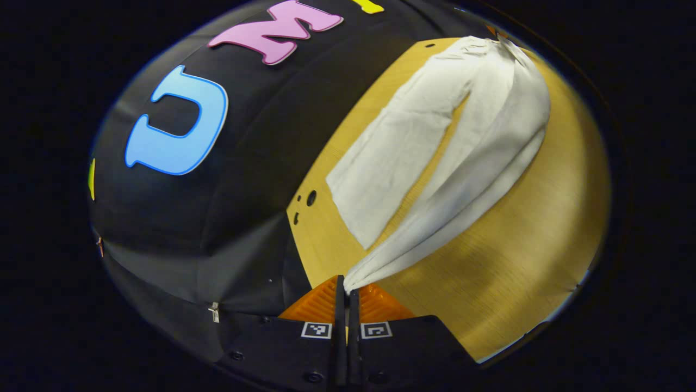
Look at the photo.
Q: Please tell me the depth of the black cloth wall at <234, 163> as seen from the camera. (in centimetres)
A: 40.4
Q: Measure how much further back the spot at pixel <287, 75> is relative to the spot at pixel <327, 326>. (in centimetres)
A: 27.2
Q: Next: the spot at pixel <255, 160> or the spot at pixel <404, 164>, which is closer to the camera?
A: spot at pixel <404, 164>
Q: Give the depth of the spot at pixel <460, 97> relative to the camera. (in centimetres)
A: 22.1
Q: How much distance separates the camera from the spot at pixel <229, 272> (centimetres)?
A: 44.5
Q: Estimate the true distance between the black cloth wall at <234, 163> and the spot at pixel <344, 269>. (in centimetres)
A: 42.2
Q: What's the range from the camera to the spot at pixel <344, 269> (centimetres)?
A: 31.7
